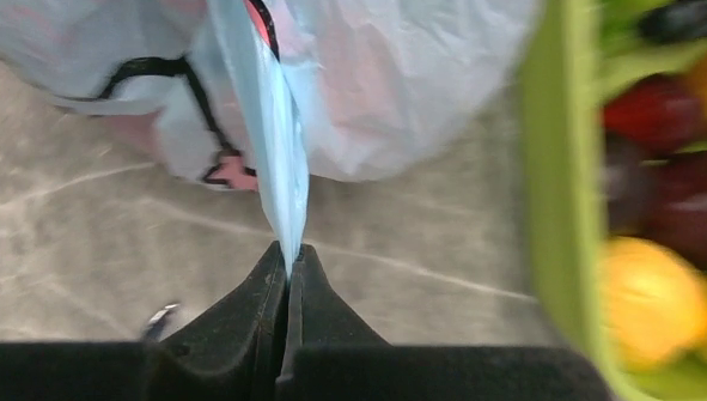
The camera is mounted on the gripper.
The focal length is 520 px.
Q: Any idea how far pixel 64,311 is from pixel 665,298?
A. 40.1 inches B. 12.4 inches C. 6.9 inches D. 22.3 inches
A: B. 12.4 inches
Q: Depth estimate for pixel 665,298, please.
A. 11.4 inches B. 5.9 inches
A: A. 11.4 inches
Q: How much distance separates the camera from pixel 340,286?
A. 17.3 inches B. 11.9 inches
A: B. 11.9 inches
